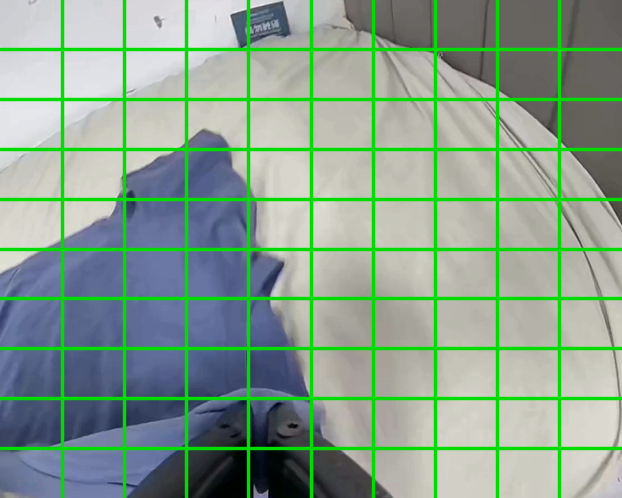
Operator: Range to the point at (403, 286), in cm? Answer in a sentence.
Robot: From where the picture was taken, the point at (403, 286) is about 28.5cm away.
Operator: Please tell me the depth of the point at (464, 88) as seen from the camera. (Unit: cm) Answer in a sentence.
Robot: The camera is separated from the point at (464, 88) by 43.2cm.
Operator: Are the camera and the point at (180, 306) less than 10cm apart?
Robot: nope
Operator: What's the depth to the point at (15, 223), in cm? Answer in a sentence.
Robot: Measured from the camera, the point at (15, 223) is 45.0cm away.
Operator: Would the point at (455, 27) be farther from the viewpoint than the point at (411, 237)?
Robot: yep
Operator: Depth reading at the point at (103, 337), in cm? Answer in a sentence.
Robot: The point at (103, 337) appears at a camera distance of 27.9cm.
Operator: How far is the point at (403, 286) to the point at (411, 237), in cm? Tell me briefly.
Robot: Straight-line distance, the point at (403, 286) to the point at (411, 237): 5.8cm.
